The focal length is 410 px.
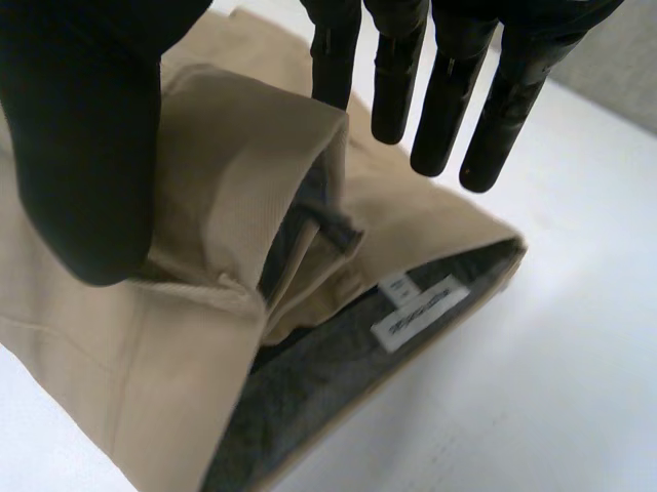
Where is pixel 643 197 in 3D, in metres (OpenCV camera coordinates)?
(0.323, -0.046, 0.406)

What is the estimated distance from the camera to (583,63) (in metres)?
0.55

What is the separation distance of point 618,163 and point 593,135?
0.06 metres

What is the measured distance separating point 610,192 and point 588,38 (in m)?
0.27

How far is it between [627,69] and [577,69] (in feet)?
0.20

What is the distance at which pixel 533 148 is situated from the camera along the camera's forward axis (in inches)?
17.45

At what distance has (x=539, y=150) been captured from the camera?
0.44 meters

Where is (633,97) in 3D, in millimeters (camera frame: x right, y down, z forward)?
(406, -190, 526)

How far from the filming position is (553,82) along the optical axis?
58.2 centimetres

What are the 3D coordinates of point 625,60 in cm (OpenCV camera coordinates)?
(38.9, -23.6, 51.9)

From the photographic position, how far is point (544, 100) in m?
0.53

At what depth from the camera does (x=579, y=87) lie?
0.57 m

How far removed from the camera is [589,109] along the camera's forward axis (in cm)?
53.6

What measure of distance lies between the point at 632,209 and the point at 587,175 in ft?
0.18

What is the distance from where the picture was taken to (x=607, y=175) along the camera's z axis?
16.77 inches

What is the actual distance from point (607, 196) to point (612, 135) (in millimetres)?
156

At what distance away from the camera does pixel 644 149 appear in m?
0.49
